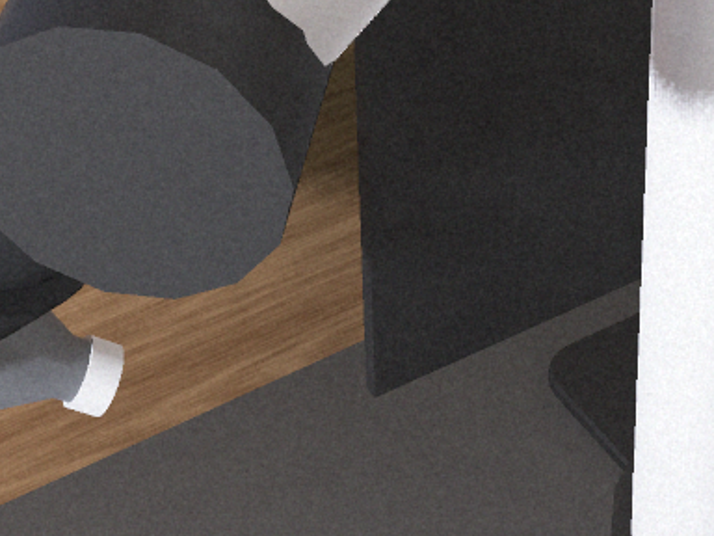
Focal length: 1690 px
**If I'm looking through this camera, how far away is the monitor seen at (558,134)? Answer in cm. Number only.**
72.3

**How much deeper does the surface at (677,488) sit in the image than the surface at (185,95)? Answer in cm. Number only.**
25.6

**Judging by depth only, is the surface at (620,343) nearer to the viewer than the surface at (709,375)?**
No.

